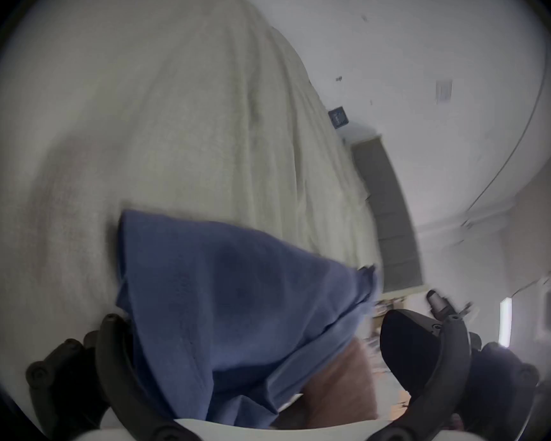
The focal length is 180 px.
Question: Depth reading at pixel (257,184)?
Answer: 16.0 cm

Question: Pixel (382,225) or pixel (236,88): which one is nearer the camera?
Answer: Pixel (236,88)

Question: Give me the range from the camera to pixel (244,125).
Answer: 16.1 cm

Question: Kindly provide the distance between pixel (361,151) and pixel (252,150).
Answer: 136.4 cm

